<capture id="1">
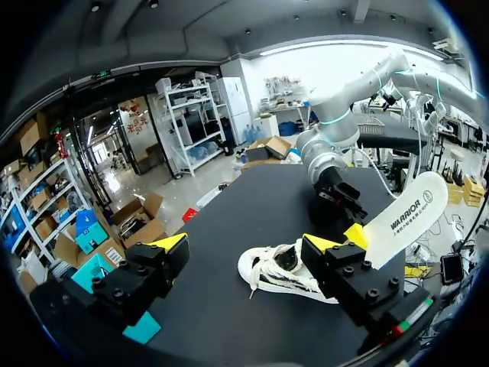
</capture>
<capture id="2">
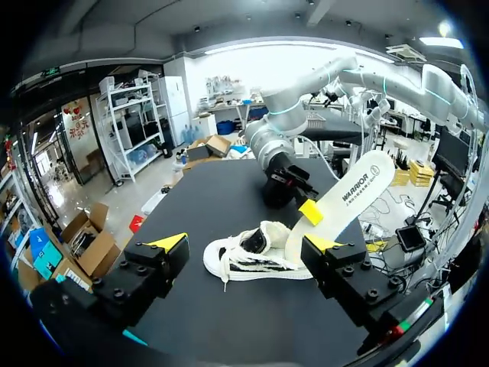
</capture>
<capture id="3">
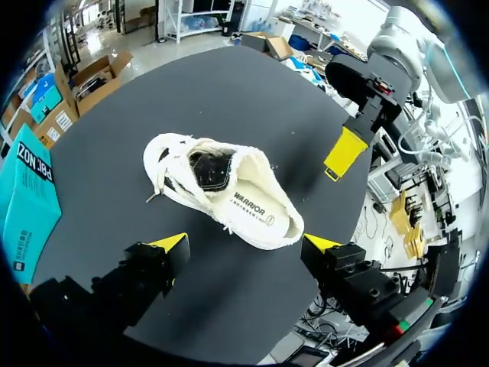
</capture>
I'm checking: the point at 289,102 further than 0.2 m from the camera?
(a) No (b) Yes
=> b
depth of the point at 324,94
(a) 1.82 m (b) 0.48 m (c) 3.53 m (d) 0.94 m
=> b
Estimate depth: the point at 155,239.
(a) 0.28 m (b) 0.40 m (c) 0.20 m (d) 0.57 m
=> c
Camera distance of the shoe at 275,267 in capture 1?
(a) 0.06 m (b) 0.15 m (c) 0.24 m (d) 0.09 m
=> c
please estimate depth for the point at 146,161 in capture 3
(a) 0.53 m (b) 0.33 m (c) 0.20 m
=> c
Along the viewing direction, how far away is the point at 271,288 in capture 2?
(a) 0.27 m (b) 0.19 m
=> a
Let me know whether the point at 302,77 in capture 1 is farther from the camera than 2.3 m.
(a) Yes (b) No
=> a
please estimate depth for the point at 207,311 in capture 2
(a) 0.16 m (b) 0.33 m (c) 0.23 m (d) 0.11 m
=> c
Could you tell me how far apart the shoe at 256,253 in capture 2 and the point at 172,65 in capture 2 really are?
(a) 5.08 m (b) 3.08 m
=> a
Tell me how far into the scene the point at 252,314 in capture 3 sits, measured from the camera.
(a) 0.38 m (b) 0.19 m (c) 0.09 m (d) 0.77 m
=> b
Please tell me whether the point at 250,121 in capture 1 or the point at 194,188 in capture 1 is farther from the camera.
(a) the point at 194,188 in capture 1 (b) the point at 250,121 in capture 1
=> b
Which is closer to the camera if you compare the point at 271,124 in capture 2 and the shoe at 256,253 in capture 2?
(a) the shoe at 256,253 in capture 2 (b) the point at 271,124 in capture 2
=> a
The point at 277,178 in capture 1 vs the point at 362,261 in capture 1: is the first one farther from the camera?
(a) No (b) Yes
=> b
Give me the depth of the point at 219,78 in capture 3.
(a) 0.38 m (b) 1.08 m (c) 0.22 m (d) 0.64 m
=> a
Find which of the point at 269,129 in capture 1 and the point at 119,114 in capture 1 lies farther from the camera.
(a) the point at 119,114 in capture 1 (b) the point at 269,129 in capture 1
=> b
